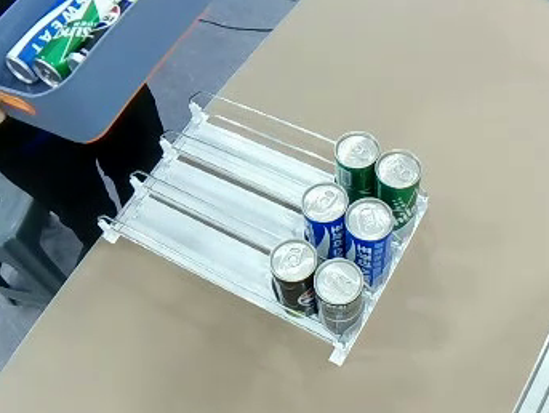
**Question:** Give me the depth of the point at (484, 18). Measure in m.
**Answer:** Approximately 0.930 m

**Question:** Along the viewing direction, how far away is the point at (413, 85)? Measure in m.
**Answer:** Approximately 0.867 m

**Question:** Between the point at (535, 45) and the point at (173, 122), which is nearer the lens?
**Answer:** The point at (535, 45)

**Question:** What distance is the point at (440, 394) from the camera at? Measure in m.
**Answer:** Approximately 0.633 m

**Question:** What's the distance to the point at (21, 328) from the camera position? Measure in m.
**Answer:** Approximately 1.724 m

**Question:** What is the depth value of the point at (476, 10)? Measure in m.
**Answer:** Approximately 0.942 m

